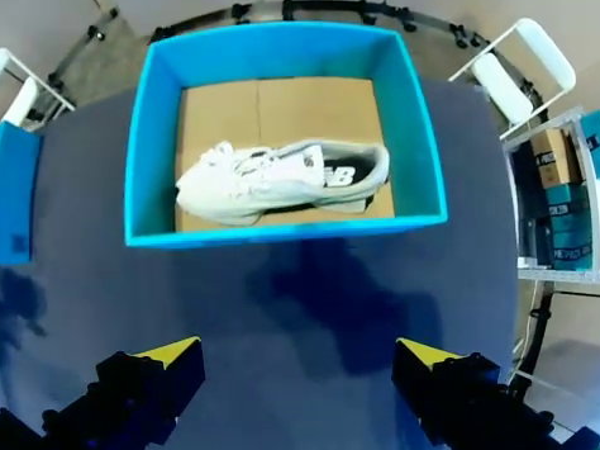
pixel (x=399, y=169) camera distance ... 15.3 inches
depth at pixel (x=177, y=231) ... 15.5 inches
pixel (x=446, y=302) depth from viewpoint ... 16.2 inches
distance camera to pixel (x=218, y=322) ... 15.1 inches
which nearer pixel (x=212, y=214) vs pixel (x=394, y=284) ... Pixel (x=212, y=214)
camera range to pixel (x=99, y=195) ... 15.4 inches
